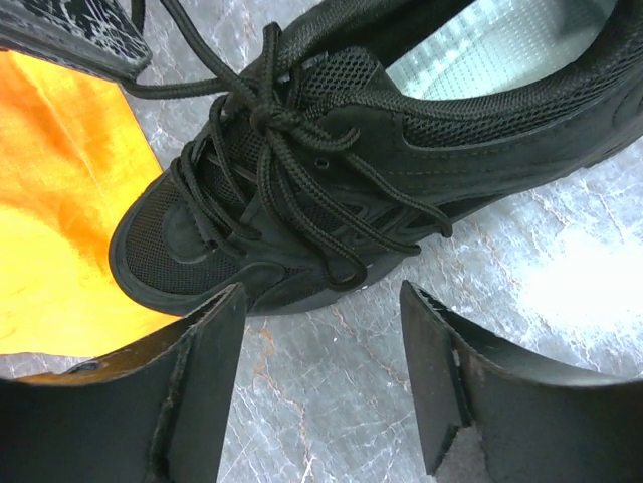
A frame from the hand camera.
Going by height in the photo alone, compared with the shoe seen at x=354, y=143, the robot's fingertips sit lower.
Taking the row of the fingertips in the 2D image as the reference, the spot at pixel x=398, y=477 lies below it.
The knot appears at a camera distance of 10.4 cm.
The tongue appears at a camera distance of 12.0 cm.
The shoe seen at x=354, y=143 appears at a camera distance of 11.5 cm.
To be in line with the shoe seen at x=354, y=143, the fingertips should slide 1.0 cm right.
